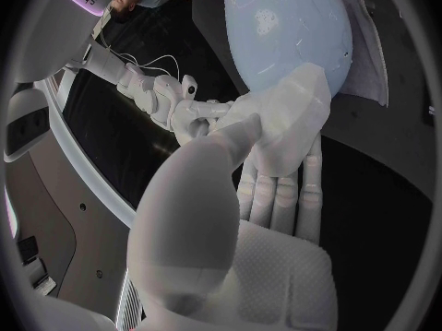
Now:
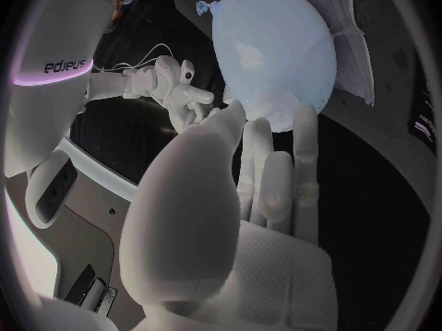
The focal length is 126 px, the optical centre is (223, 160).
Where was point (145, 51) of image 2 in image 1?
[154, 57]
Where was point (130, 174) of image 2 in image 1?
[111, 177]
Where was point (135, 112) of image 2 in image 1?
[129, 113]
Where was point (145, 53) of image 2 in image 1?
[153, 59]
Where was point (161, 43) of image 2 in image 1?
[169, 55]
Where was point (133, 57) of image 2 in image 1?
[142, 58]
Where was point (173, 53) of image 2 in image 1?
[179, 68]
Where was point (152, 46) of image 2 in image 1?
[161, 55]
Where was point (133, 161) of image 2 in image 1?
[116, 164]
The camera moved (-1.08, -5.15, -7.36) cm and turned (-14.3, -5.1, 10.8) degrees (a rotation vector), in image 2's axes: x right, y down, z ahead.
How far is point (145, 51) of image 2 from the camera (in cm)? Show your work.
Match in image 1: (154, 57)
Lens distortion: too large to triangulate
Depth ≈ 81.8 cm
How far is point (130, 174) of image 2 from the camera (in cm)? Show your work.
Match in image 1: (111, 177)
Lens distortion: too large to triangulate
Depth ≈ 130.9 cm
